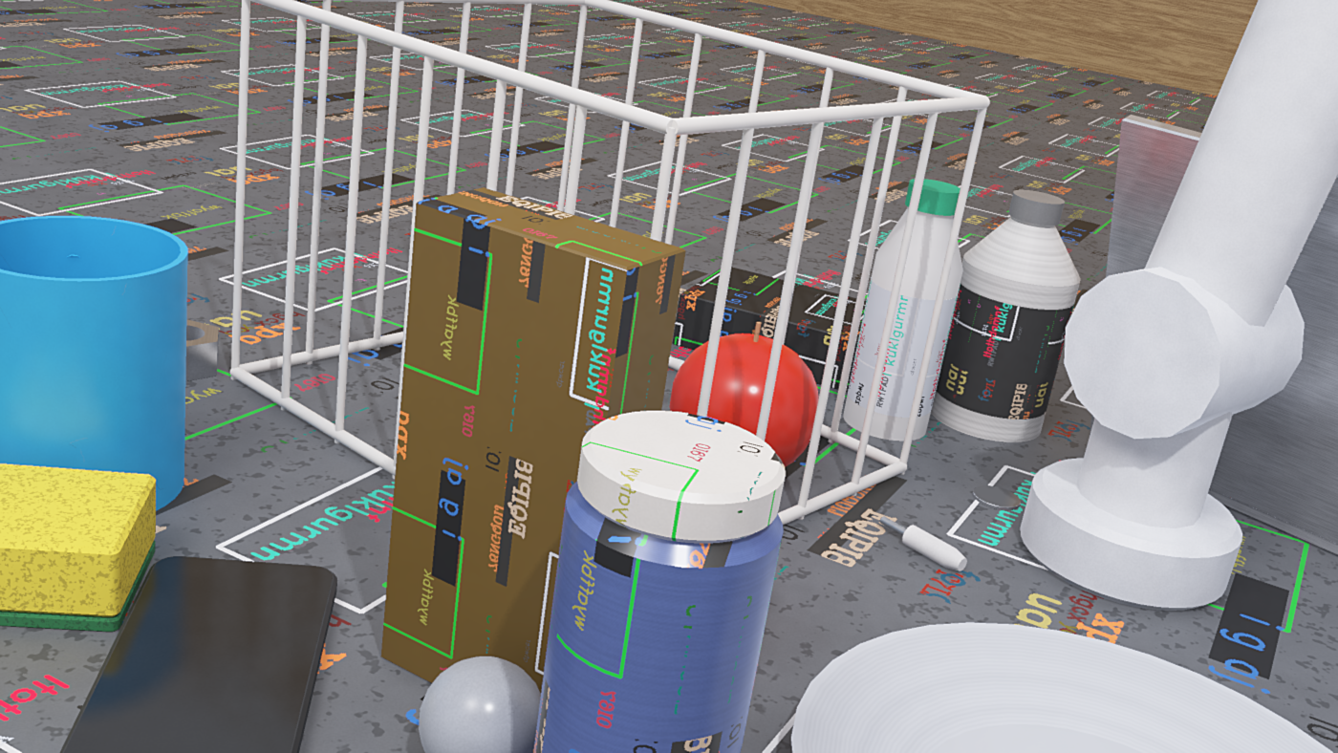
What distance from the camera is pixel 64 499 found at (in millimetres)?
535

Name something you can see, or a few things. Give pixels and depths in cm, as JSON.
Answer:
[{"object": "coin", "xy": [996, 498], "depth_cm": 74.4}, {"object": "bottle", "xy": [906, 317], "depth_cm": 77.8}]

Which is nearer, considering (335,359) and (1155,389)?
(1155,389)

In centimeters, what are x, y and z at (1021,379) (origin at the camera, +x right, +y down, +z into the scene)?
(20.8, 0.2, 81.3)

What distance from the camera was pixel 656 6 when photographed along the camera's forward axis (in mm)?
2697

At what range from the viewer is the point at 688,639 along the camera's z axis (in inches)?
14.89

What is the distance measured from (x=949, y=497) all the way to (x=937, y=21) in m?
2.293

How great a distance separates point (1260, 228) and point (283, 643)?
441mm

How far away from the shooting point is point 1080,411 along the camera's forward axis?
0.896 m

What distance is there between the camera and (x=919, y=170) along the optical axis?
0.663 meters

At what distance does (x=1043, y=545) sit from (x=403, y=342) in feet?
1.064

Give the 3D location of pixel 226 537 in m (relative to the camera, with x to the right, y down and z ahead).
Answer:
(-0.192, 0.070, 0.596)

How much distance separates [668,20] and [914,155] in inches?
34.66

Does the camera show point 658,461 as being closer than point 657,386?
Yes

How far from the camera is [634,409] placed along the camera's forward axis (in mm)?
459

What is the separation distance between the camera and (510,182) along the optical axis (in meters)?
0.857

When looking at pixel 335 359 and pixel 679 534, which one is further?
pixel 335 359

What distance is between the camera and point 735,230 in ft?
1.850
